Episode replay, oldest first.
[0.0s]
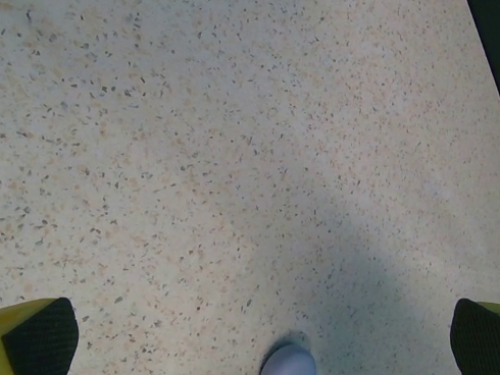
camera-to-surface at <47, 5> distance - 18.4 cm
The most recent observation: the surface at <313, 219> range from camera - 31.5 cm
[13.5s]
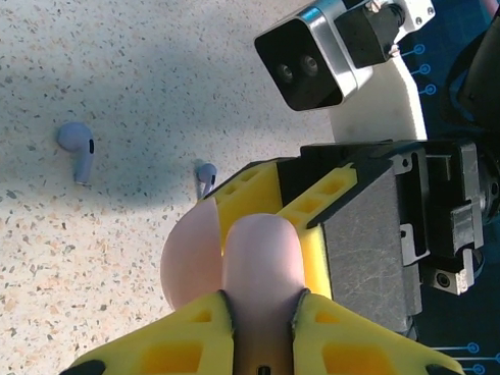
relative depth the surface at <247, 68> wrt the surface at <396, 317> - 26.9 cm
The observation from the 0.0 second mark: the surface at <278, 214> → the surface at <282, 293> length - 6.1 cm
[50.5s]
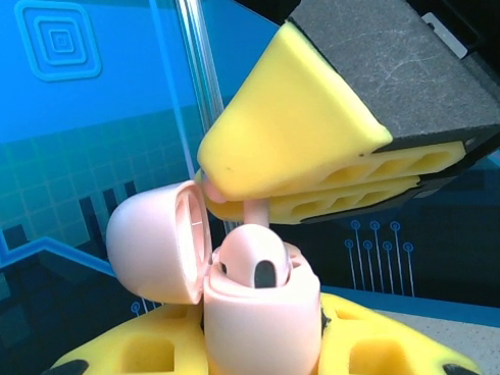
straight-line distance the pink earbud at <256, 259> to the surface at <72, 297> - 62.4 cm
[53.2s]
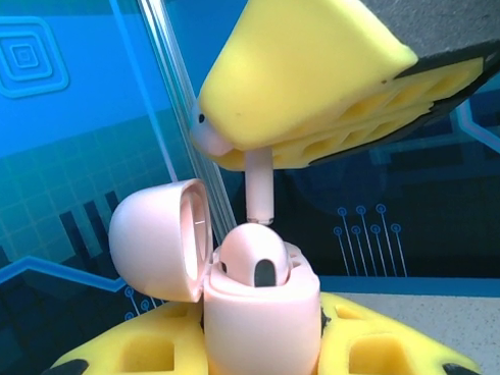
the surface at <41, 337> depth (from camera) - 56.8 cm
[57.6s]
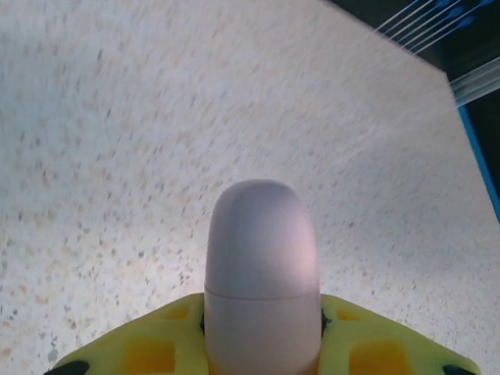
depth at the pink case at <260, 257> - 6.4 cm
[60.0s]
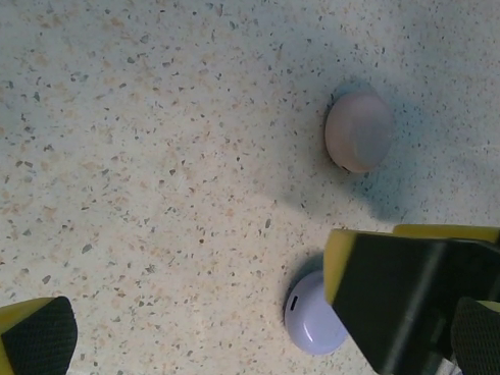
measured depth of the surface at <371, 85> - 25.8 cm
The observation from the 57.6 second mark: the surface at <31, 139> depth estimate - 20.3 cm
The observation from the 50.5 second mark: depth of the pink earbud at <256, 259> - 6.3 cm
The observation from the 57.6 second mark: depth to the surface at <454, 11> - 53.8 cm
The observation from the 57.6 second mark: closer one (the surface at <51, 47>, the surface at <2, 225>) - The surface at <2, 225>
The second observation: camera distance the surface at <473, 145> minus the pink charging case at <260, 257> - 5.8 cm
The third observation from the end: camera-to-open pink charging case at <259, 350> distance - 6.0 cm
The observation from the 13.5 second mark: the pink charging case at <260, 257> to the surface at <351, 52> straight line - 10.7 cm
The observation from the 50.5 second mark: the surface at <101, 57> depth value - 65.3 cm
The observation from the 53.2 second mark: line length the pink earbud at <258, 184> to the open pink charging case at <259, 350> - 3.5 cm
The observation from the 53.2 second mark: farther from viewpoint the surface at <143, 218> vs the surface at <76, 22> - The surface at <76, 22>
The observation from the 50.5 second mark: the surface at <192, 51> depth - 79.3 cm
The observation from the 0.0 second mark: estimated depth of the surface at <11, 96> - 18.0 cm
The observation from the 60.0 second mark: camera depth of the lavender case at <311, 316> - 22.3 cm
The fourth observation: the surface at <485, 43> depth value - 7.4 cm
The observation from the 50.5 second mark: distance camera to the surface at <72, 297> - 60.4 cm
